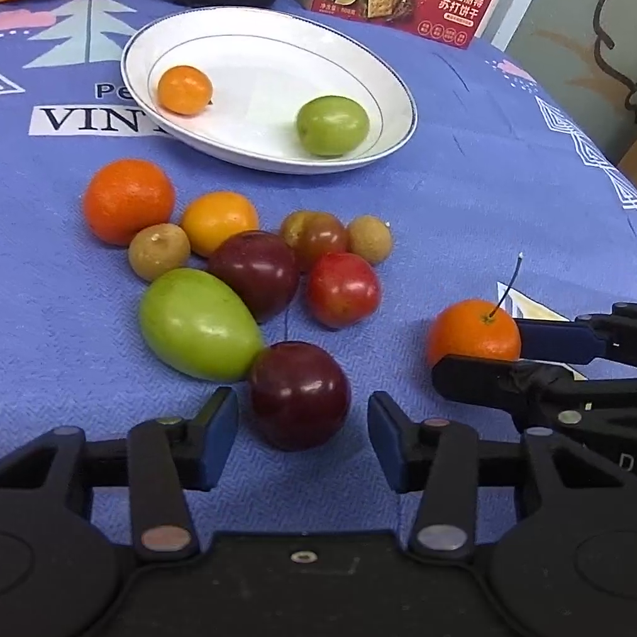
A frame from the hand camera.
The distance between the lens and the green fruit @ <331, 127> is 10 inches.
Of the two, the small orange fruit @ <184, 88> and the white plate, the one nearest the camera is the small orange fruit.
In camera coordinates, the dark red plum has a depth of 6 inches.
